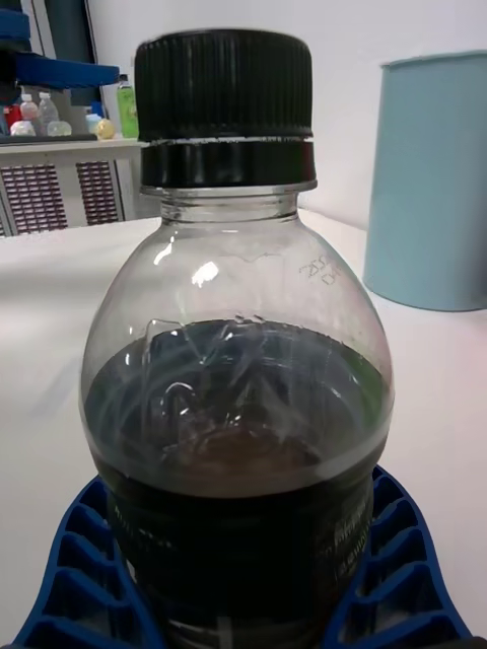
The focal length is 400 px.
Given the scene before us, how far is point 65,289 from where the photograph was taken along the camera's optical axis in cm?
48.7

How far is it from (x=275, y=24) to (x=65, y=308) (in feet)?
2.345

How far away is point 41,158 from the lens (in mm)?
1275

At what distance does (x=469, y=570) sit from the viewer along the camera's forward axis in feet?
0.574

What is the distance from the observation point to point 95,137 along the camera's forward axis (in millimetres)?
1338

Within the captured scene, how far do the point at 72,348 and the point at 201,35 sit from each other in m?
0.334

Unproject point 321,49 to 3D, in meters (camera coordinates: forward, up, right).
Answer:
(0.671, 0.475, 0.139)

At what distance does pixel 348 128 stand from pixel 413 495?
62.3 centimetres

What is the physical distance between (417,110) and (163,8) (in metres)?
1.347

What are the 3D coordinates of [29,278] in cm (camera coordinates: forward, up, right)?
(52.5, 6.5, -27.7)

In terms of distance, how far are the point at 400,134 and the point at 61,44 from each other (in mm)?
3281

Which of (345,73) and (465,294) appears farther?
(345,73)

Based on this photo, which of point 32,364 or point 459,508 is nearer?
point 459,508

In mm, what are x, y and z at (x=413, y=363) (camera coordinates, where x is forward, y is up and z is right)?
(320, -29, 140)

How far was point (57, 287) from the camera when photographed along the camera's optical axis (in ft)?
1.625

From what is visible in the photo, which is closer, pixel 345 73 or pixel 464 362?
pixel 464 362

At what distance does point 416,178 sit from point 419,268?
84 millimetres

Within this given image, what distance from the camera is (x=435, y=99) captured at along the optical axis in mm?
324

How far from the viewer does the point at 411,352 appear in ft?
1.095

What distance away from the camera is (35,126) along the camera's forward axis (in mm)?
1372

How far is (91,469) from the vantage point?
234mm

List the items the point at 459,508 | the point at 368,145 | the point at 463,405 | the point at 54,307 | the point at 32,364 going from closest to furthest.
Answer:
the point at 459,508
the point at 463,405
the point at 32,364
the point at 54,307
the point at 368,145

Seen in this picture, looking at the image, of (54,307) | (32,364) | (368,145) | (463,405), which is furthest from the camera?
(368,145)
